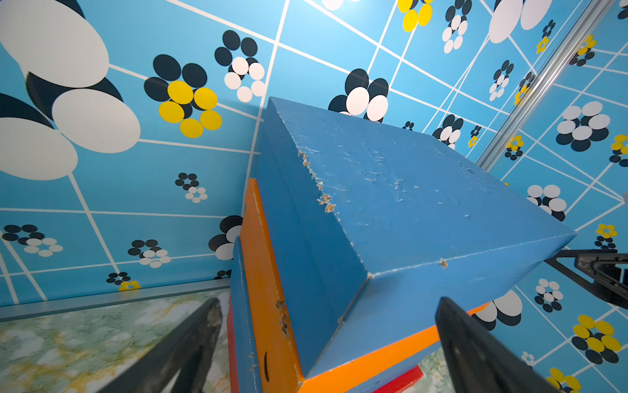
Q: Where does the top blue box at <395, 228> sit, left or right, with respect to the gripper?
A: right
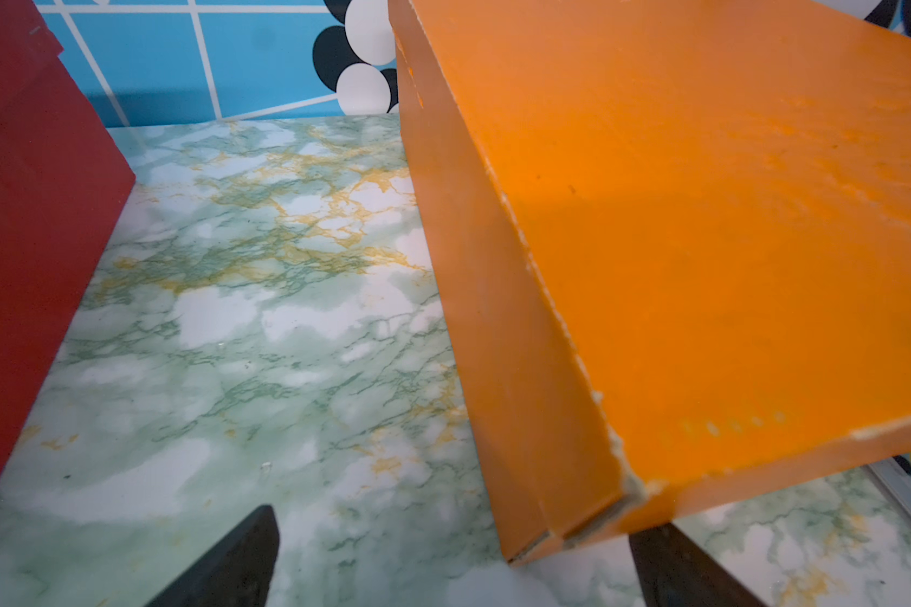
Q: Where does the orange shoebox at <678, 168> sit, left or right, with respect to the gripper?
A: right
